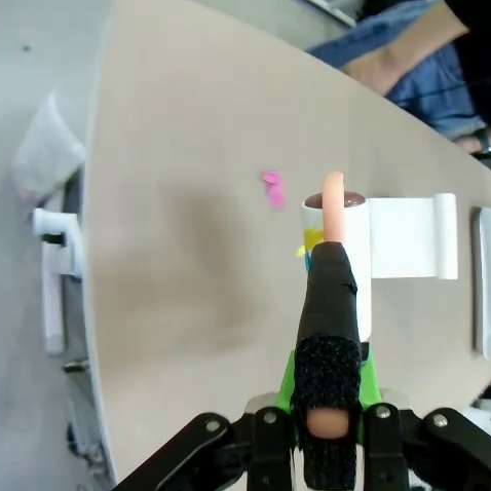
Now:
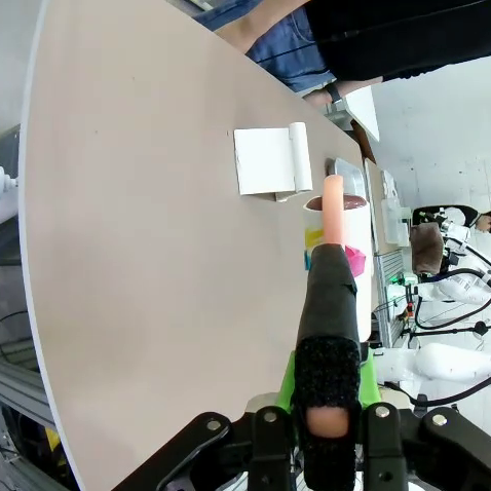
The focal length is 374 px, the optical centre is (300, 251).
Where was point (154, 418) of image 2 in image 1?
out of view
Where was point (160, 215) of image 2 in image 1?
[269, 322]
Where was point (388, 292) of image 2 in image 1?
out of view
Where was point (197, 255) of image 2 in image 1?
hidden
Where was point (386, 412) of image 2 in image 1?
on the gripper
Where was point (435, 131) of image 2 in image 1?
out of view
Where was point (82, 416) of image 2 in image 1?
out of view
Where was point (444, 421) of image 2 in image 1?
on the gripper
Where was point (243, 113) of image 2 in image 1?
[382, 173]
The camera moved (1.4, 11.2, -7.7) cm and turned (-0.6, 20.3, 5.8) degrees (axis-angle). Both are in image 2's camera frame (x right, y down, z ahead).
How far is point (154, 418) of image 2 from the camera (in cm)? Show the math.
In image 1: out of view, so can't triangulate
Estimated depth ≈ 34.5 cm
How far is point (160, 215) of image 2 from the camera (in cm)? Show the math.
In image 1: (269, 322)
Lens distortion: too large to triangulate
Estimated depth ≈ 39.3 cm
